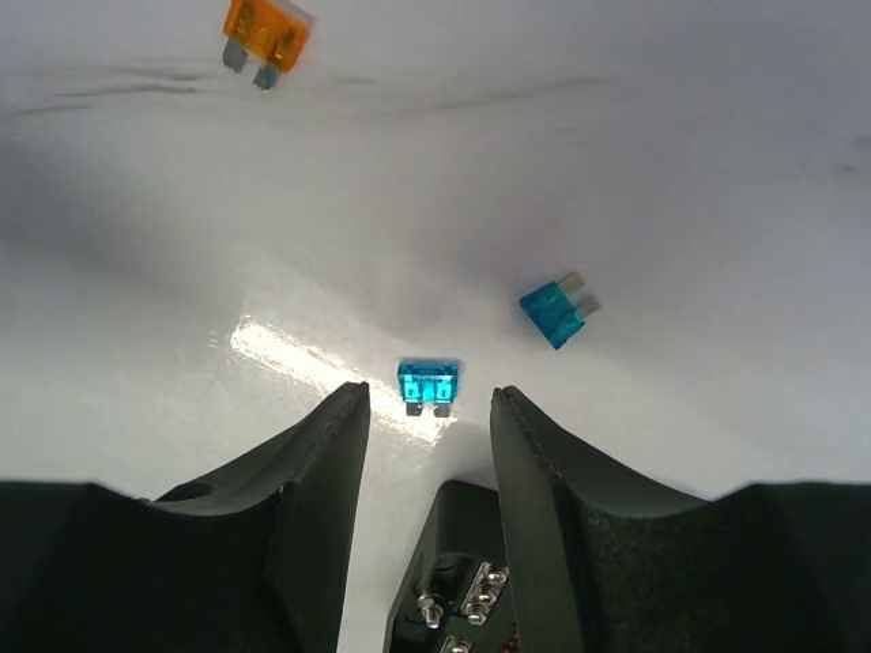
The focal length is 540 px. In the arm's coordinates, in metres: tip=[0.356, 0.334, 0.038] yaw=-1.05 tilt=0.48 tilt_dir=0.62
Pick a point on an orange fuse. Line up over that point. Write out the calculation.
Orange fuse: pixel (270, 30)
Where the gripper would land: (425, 358)
Offset right in the picture ≈ -0.036 m
Offset up in the picture ≈ 0.091 m
Picture right, in the arm's axes = (cos(yaw), sin(yaw)) = (cos(-1.05), sin(-1.05)) = (0.498, -0.867)
Picture up, in the arm's axes = (-sin(yaw), cos(yaw)) = (0.867, 0.498)
Move = offset right · picture right + offset up · picture up = -0.036 · (0.498, -0.867) + 0.091 · (0.867, 0.498) = (0.061, 0.077) m
New position = tip + move = (0.356, 0.334) + (0.061, 0.077) = (0.417, 0.411) m
Distance to move = √(0.061² + 0.077²) = 0.098 m
Lined up before moving (within 0.02 m)? 0.098 ≥ 0.02, so no
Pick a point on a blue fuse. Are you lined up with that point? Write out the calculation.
Blue fuse: pixel (549, 306)
Where the gripper would land: (425, 358)
Offset right in the picture ≈ 0.037 m
Offset up in the picture ≈ 0.019 m
Picture right, in the arm's axes = (cos(yaw), sin(yaw)) = (cos(-1.05), sin(-1.05)) = (0.498, -0.867)
Picture up, in the arm's axes = (-sin(yaw), cos(yaw)) = (0.867, 0.498)
Move = offset right · picture right + offset up · picture up = 0.037 · (0.498, -0.867) + 0.019 · (0.867, 0.498) = (0.035, -0.023) m
New position = tip + move = (0.356, 0.334) + (0.035, -0.023) = (0.391, 0.311) m
Distance to move = √(0.035² + (-0.023)²) = 0.042 m
Lined up (within 0.02 m)? 0.042 ≥ 0.02, so no
